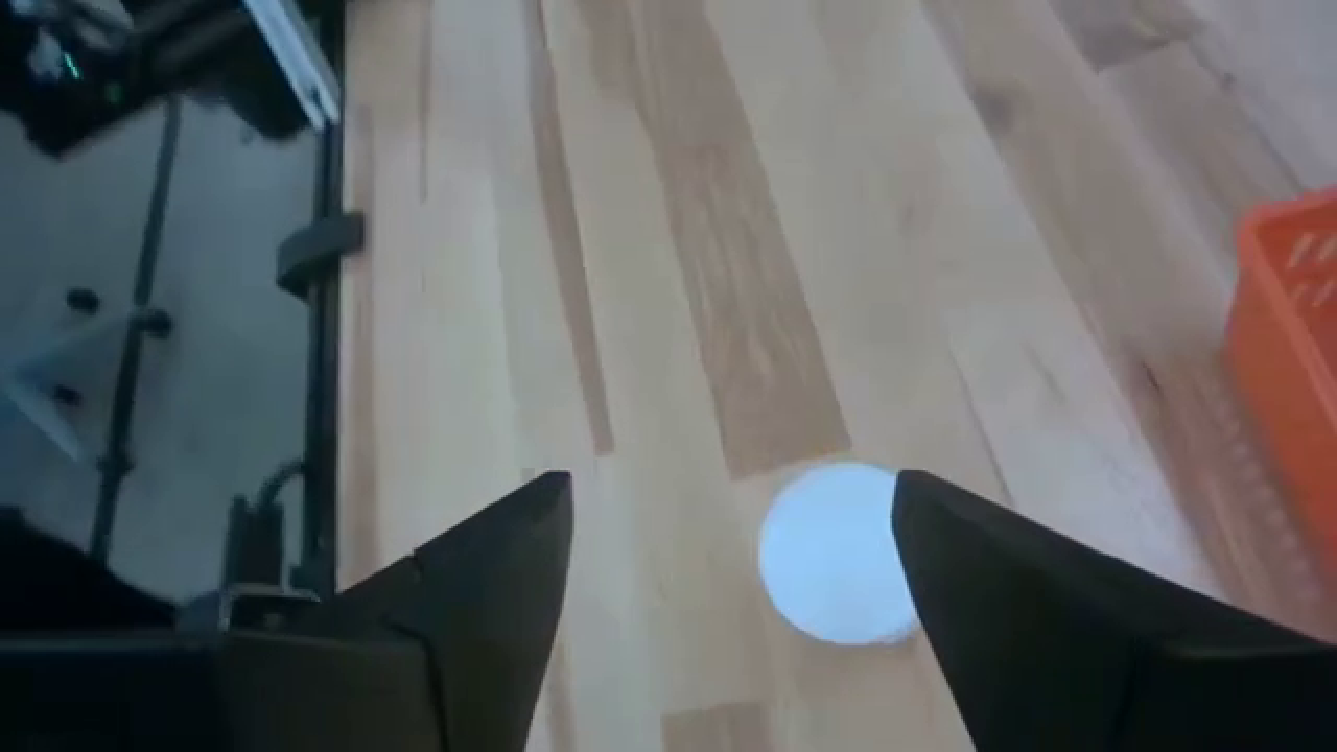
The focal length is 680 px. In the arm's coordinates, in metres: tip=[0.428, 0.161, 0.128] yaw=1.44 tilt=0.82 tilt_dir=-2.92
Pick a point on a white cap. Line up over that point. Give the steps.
White cap: pixel (828, 556)
Going straight down, the gripper lands at: (811, 556)
Gap right in the picture ≈ 0.004 m
Gap up in the picture ≈ 0.001 m
Picture right, in the arm's axes = (cos(yaw), sin(yaw)) = (cos(1.44), sin(1.44)) = (0.130, 0.991)
Picture up, in the arm's axes = (-sin(yaw), cos(yaw)) = (-0.991, 0.130)
Move = gap right * picture right + gap up * picture up = 0.004 * (0.130, 0.991) + 0.001 * (-0.991, 0.130) = (0.000, 0.004) m
Target = tip + move = (0.428, 0.161) + (0.000, 0.004) = (0.428, 0.165) m
Length of the move = sqrt(0.000^2 + 0.004^2) = 0.004 m
Lined up before the move (within 0.02 m)? 0.004 < 0.02, so yes
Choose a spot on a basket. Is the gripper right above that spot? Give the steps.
Basket: pixel (1283, 312)
Going straight down, the gripper lands at: (811, 556)
Gap right in the picture ≈ 0.118 m
Gap up in the picture ≈ 0.054 m
Picture right, in the arm's axes = (cos(yaw), sin(yaw)) = (cos(1.44), sin(1.44)) = (0.130, 0.991)
Picture up, in the arm's axes = (-sin(yaw), cos(yaw)) = (-0.991, 0.130)
Move = gap right * picture right + gap up * picture up = 0.118 * (0.130, 0.991) + 0.054 * (-0.991, 0.130) = (-0.038, 0.124) m
Target = tip + move = (0.428, 0.161) + (-0.038, 0.124) = (0.390, 0.285) m
Length of the move = sqrt((-0.038)^2 + 0.124^2) = 0.130 m
Lined up (within 0.02 m)? 0.130 >= 0.02, so no
